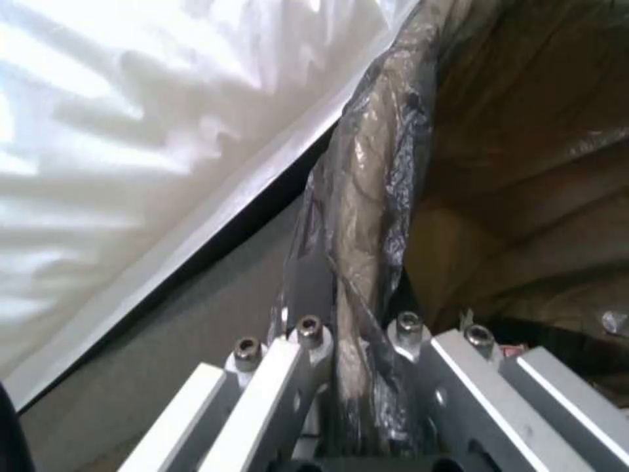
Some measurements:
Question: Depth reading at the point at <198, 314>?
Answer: 49.3 cm.

